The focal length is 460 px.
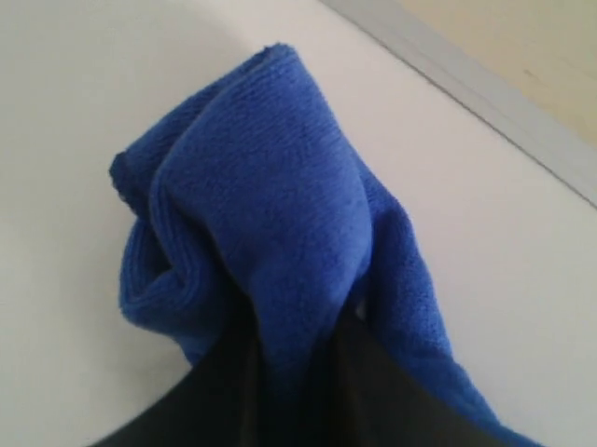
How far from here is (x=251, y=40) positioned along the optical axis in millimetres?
143

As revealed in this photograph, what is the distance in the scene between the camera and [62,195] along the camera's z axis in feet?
0.441

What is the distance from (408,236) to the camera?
4.57 inches

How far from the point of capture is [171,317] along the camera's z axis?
9.8 centimetres

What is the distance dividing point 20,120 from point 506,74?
14.7 cm

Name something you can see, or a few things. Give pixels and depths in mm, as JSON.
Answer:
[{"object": "whiteboard", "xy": [75, 140], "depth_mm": 137}, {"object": "blue cloth", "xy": [271, 204], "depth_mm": 89}]

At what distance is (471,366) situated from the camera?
129 millimetres

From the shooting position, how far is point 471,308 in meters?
0.131

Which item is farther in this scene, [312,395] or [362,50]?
[362,50]

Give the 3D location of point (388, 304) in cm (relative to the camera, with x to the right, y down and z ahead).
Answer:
(2.2, 2.4, 11.1)

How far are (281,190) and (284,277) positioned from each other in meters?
0.017

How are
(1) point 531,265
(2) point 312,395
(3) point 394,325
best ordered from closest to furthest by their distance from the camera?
(2) point 312,395, (3) point 394,325, (1) point 531,265

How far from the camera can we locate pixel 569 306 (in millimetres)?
132

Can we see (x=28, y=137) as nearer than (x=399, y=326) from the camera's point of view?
No

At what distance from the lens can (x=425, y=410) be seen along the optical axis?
0.063m

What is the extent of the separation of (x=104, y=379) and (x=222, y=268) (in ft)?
0.189

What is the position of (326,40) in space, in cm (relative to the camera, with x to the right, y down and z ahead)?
(0.9, -5.1, 14.3)

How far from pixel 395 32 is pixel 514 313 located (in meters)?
0.091
